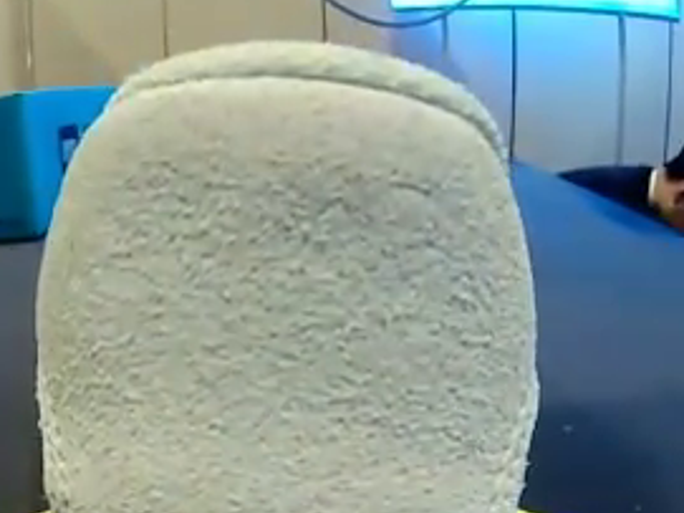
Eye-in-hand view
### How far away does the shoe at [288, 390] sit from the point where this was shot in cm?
approximately 4.9 cm

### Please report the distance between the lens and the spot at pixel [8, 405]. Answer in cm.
approximately 19.5 cm

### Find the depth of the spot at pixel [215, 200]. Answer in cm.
approximately 4.9 cm

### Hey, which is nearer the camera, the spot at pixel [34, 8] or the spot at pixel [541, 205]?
the spot at pixel [541, 205]

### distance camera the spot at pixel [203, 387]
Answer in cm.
approximately 4.9 cm

